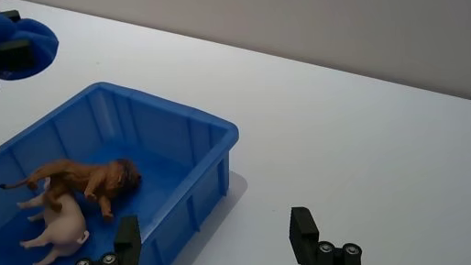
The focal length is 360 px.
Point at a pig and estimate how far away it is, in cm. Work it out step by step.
Location: (66, 232)
Opposite edges: (35, 196), (64, 256)
Apparent size = sqrt((64 - 35)^2 + (256 - 196)^2) = 67 px
True size: about 6.0 cm
Depth = focal length * true size / apparent size = 360 * 6.0 / 67 = 32.2 cm
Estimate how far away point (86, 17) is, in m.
0.721
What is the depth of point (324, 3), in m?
0.471
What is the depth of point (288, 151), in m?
0.390
